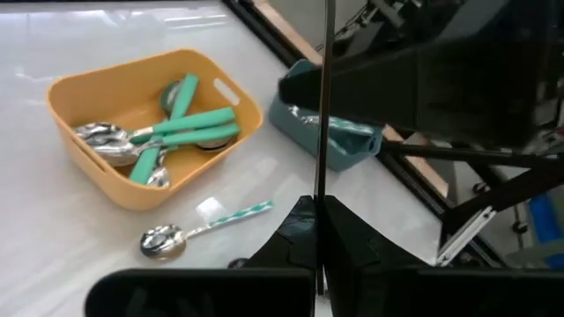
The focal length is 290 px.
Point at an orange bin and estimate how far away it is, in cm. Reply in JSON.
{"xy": [108, 95], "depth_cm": 31.7}
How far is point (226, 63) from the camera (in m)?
0.540
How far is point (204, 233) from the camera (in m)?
0.334
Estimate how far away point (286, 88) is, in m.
0.132
